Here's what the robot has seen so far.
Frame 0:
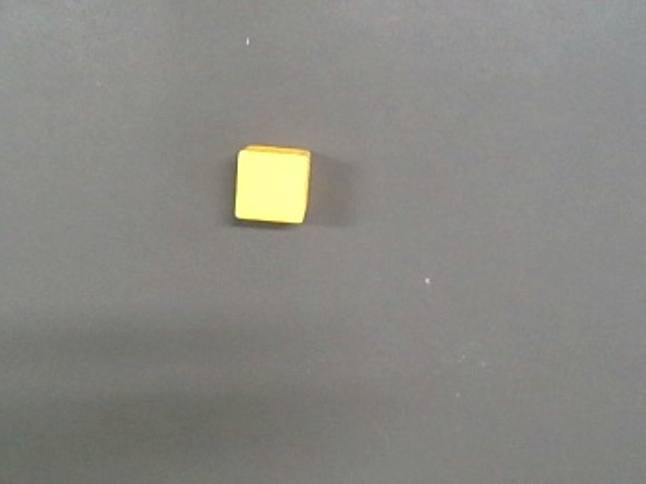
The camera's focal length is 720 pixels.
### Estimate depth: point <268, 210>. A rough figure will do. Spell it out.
Twenty-one inches

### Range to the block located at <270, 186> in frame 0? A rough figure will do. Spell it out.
Twenty-one inches

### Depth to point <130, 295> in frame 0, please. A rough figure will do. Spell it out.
Twenty-three inches

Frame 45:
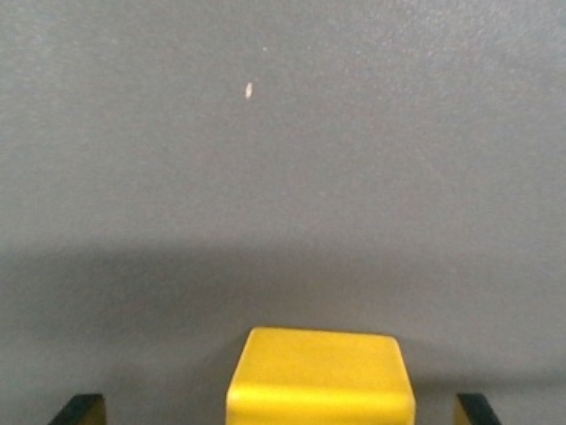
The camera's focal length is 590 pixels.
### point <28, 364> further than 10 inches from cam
No

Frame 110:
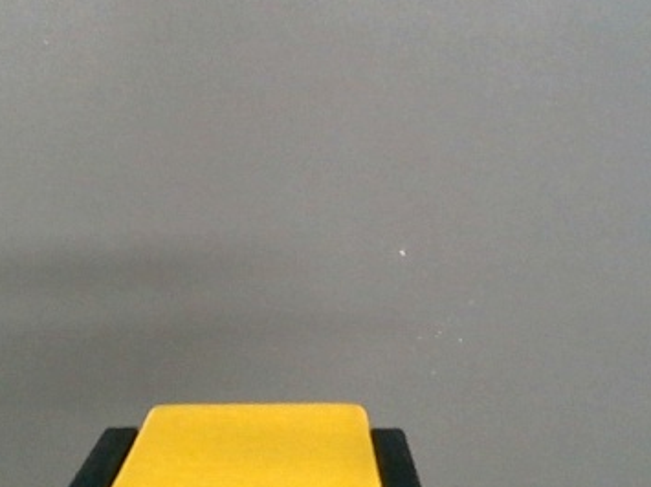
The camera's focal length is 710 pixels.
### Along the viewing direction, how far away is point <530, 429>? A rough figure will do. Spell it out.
Twenty-three inches

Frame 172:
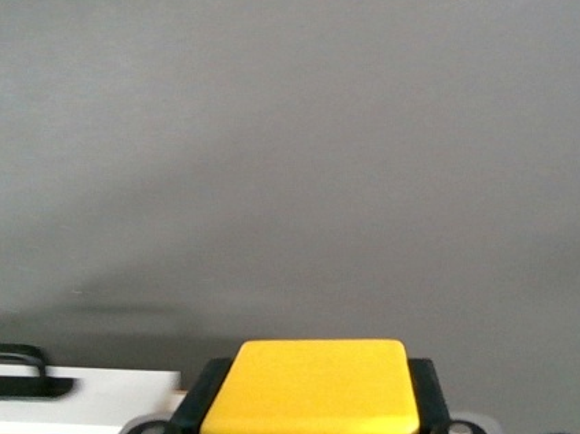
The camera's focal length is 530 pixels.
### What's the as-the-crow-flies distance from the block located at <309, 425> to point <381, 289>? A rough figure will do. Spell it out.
Seventeen inches

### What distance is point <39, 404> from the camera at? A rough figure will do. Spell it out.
Sixteen inches

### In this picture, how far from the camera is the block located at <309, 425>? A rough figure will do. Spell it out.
Four inches

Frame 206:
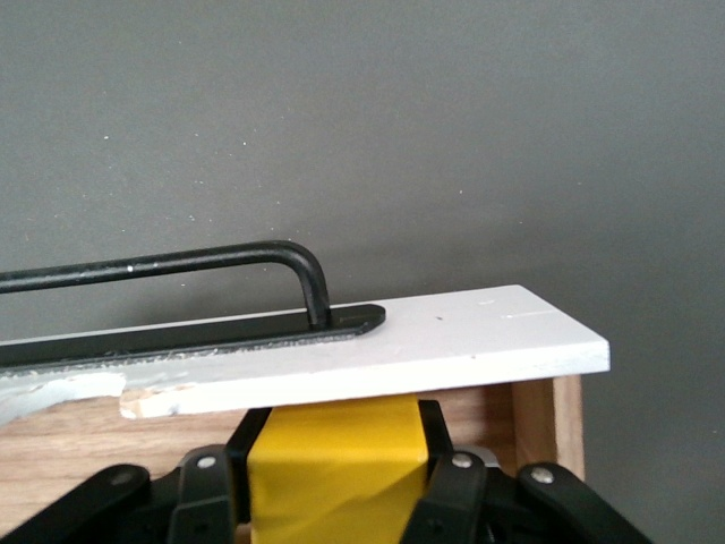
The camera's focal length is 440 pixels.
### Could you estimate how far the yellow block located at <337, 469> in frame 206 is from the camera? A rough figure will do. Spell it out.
Four inches

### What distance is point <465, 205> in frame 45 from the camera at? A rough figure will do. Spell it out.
Seven inches

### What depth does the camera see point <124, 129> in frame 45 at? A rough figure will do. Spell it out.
Eight inches

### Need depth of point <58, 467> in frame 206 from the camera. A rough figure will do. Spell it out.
Eight inches

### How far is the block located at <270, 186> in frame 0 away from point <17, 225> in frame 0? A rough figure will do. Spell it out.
Nine inches

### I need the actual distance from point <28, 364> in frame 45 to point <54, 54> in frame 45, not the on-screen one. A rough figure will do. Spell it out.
Four inches

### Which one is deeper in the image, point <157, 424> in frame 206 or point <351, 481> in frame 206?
Point <157, 424> in frame 206

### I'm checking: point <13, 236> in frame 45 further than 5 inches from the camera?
Yes

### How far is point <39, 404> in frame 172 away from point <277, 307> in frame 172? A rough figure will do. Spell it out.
Nine inches

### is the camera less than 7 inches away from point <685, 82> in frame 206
No

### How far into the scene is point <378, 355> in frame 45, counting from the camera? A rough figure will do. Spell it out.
Seven inches

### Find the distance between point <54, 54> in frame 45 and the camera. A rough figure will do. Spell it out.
Eight inches

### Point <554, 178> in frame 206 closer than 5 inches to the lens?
No

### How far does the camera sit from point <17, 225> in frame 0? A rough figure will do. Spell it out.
Twenty-three inches

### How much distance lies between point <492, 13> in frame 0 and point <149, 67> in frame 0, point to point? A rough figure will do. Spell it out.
Ten inches

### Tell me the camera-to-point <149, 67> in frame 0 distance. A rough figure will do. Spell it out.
Twenty-two inches

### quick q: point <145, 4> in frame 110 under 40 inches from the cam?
Yes

